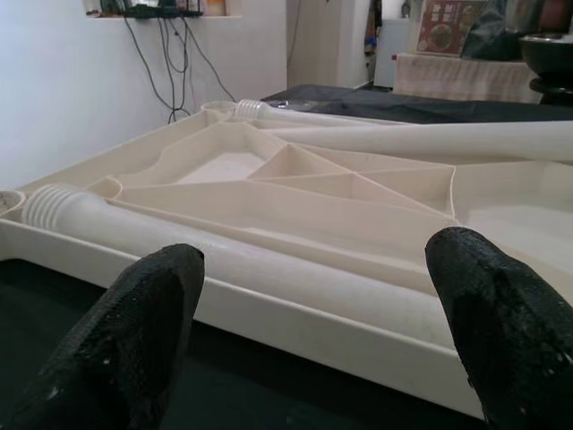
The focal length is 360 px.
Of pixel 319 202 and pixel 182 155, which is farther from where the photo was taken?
pixel 182 155

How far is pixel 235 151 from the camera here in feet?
1.481

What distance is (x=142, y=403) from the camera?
0.220 ft

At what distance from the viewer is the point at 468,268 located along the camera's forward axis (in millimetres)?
80

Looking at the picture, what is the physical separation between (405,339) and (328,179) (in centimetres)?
18.2

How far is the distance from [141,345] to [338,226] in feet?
0.734

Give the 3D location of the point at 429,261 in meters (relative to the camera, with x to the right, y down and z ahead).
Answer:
(0.039, 0.012, 0.099)

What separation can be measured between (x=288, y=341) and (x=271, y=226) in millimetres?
129

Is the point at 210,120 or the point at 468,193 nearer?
the point at 468,193

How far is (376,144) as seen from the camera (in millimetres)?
391

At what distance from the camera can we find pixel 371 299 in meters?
0.182

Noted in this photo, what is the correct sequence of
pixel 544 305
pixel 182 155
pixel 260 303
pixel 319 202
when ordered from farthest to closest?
pixel 182 155 → pixel 319 202 → pixel 260 303 → pixel 544 305

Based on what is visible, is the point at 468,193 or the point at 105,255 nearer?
the point at 105,255

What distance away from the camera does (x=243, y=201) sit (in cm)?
30.6

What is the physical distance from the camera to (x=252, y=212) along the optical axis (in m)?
0.308

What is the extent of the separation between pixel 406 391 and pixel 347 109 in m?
0.491

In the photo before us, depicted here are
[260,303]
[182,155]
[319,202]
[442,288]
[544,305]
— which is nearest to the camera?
[544,305]

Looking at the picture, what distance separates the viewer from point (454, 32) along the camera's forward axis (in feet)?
4.287

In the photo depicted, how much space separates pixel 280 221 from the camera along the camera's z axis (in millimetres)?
300

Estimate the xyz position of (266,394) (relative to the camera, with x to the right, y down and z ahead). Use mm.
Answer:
(-8, 84, 176)

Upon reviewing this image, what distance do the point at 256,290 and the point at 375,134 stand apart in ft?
0.863

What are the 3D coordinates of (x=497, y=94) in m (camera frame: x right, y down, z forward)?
(0.748, -0.429, 1.289)
